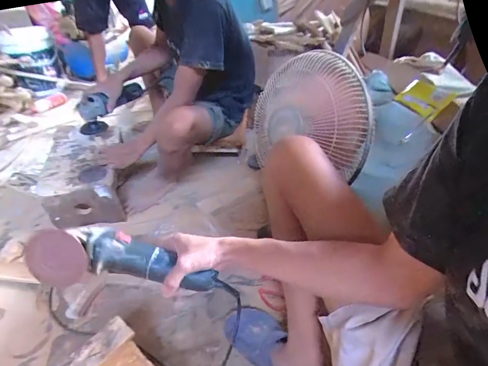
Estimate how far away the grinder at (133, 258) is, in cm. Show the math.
Edge pixels: (26, 265), (218, 273)
Actual size ≈ 32.7 cm
Size in pixels = √((218 - 26)² + (273 - 265)²) = 192 px
Focal length ≈ 300 px
Distance = focal length · actual size / size in pixels = 300 · 32.7 / 192 = 51.1 cm
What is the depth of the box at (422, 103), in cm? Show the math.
Edge pixels: (394, 99), (456, 94)
Actual size ≈ 17.7 cm
Size in pixels = √((456 - 394)² + (99 - 94)²) = 62 px
Distance = focal length · actual size / size in pixels = 300 · 17.7 / 62 = 85.6 cm
